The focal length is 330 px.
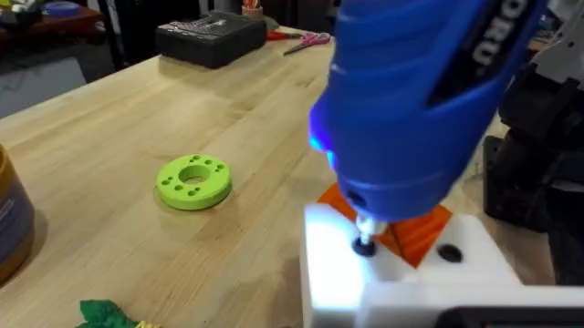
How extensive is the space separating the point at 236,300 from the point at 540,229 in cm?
35.4

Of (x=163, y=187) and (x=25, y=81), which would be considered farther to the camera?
(x=25, y=81)

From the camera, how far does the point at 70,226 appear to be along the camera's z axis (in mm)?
358

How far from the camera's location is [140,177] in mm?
428

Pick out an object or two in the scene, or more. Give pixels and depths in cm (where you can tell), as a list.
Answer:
- table (137, 108): 56.6 cm
- dark-green vegetable (101, 313): 25.9 cm
- orange-yellow bucket (11, 223)
- dark screw (366, 249)
- black box (210, 38): 70.1 cm

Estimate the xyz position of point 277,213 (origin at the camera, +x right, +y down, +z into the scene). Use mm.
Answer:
(-14, 55, 390)

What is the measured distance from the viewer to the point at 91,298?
29.6 cm

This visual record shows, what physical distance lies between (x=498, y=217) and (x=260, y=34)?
26.62 inches

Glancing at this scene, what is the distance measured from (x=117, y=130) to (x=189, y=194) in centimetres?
21.4

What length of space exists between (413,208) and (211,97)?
0.55 metres

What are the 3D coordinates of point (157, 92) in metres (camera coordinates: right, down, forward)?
(-0.246, -0.140, 0.620)

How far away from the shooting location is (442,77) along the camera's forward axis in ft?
0.30

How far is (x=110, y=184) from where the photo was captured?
41.4cm

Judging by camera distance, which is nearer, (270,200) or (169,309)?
(169,309)

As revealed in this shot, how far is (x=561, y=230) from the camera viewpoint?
0.40 metres

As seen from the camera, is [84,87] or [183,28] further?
[183,28]

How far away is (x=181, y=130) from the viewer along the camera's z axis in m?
0.52

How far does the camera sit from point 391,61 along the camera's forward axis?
93 mm
